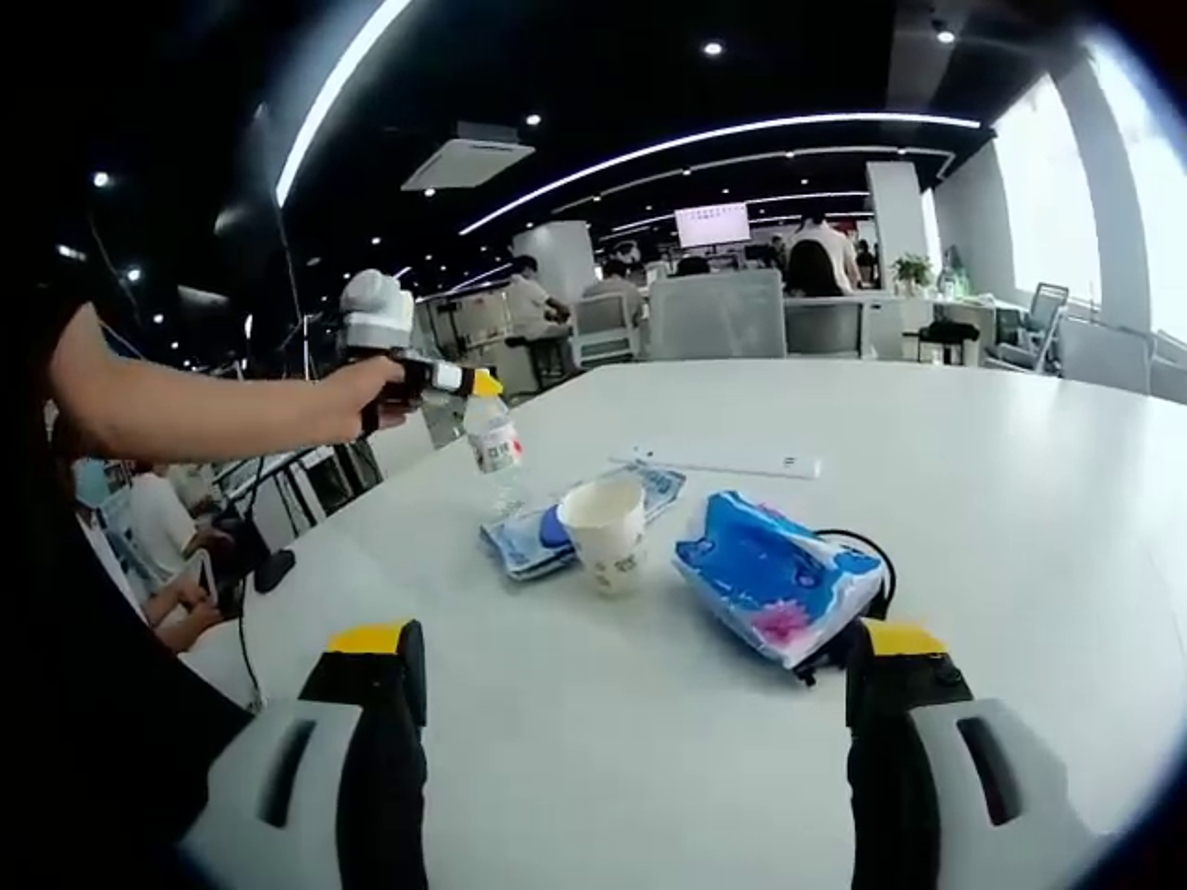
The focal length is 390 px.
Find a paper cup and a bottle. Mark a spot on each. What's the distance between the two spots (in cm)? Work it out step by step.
Paper cup: at (616, 557), depth: about 31.0 cm
Bottle: at (488, 425), depth: about 42.1 cm
Gap in the image plane: about 18.6 cm
Depth gap = 42.1 - 31.0 = 11.1 cm
Distance = sqrt(gap in the image plane^2 + depth gap^2) = sqrt(18.6^2 + 11.1^2) = 21.7 cm
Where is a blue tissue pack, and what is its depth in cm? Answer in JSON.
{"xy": [785, 588], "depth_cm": 23.3}
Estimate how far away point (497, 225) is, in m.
5.10
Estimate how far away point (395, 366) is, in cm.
30.2
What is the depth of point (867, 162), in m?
3.33
